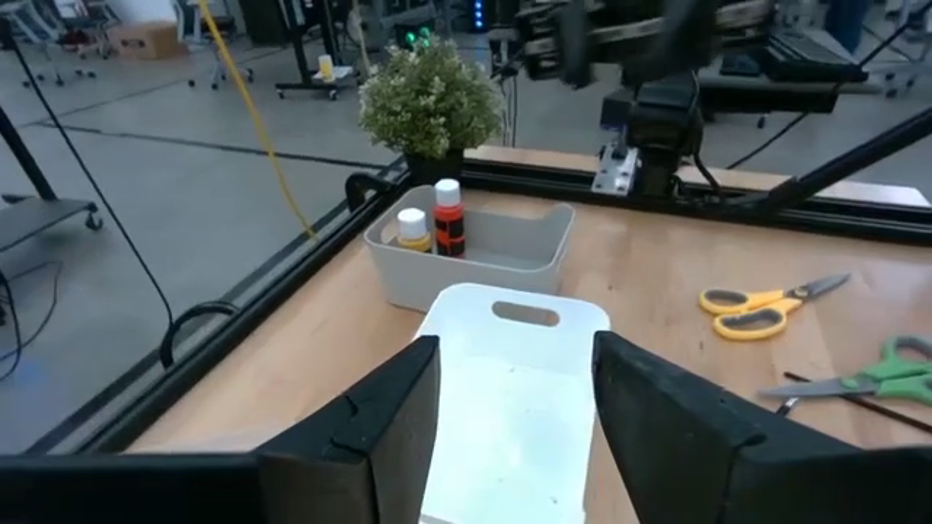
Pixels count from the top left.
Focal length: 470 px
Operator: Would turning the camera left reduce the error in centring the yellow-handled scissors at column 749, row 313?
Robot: No
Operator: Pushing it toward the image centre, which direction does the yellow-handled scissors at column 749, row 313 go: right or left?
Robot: Left
